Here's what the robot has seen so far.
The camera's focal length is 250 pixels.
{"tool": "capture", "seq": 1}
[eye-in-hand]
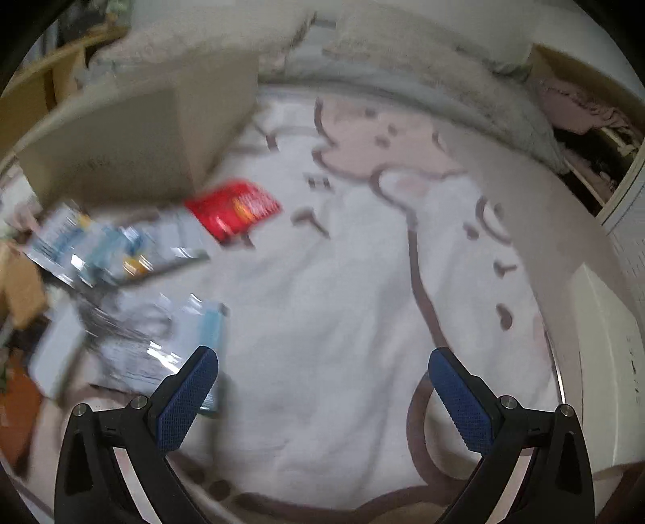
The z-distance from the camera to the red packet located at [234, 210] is 0.186 m.
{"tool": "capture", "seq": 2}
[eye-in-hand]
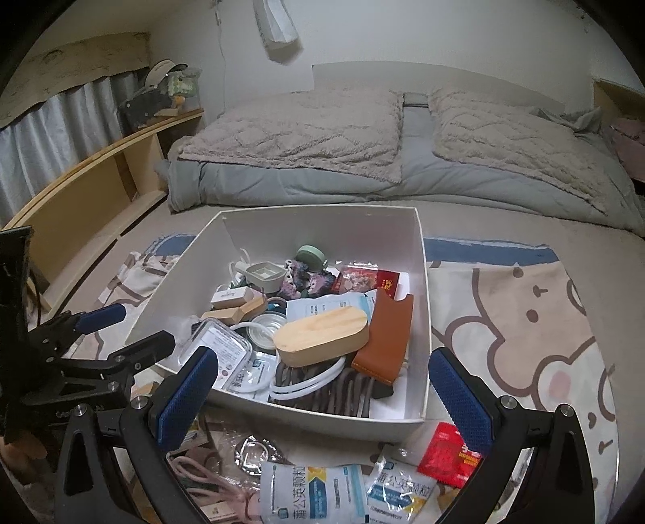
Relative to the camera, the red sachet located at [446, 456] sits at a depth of 0.176 m.
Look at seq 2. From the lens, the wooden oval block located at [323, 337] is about 0.220 m away.
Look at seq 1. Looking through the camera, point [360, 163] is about 0.277 m away.
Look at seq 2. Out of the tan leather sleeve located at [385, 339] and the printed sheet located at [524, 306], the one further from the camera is the printed sheet.
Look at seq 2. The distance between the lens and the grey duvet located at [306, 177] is 0.629 m.
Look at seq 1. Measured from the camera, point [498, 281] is 0.194 m away.
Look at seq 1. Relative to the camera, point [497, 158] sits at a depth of 0.478 m.
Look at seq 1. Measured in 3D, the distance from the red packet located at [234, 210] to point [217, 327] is 0.098 m.
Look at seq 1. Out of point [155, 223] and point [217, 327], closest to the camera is point [217, 327].
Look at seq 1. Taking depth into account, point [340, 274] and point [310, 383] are 0.077 m apart.
